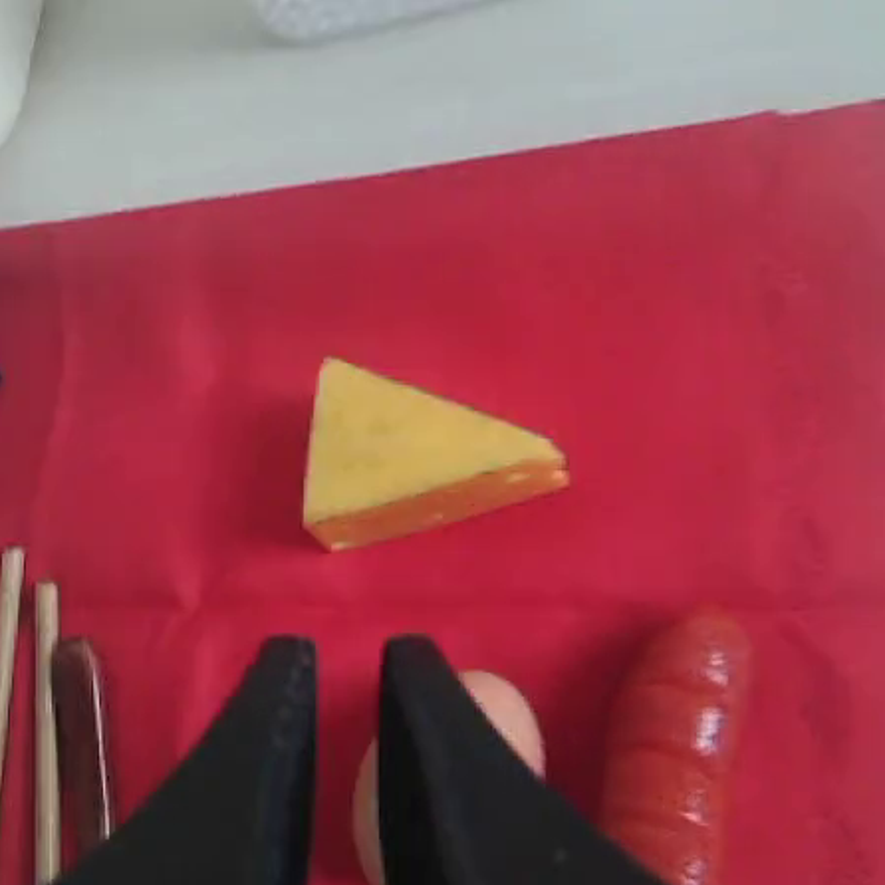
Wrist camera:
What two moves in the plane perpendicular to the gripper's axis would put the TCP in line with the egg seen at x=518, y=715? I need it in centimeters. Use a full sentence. Aligning the claw with the egg seen at x=518, y=715 in gripper coordinates takes 4.2 cm to the right and 7.1 cm down.
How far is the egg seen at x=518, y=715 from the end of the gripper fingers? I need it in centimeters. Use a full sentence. The distance from the fingertips to the egg seen at x=518, y=715 is 12.6 cm.
